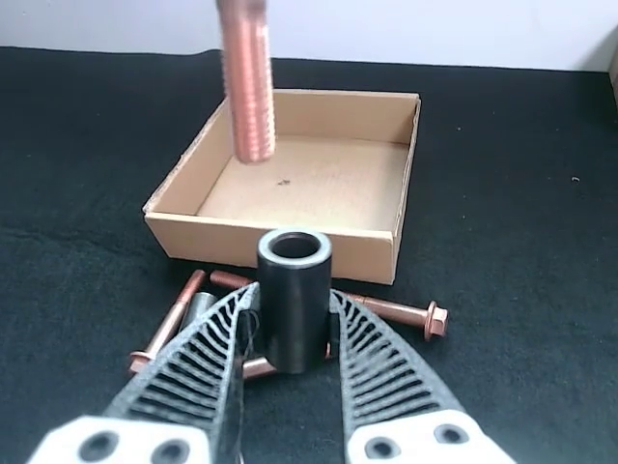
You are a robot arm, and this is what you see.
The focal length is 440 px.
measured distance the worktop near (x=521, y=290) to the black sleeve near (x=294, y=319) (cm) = 19.4
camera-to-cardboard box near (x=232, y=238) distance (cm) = 26.6
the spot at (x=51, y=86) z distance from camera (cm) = 53.4
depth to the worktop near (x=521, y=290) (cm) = 25.9
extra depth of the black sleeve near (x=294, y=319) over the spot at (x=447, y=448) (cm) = 4.2
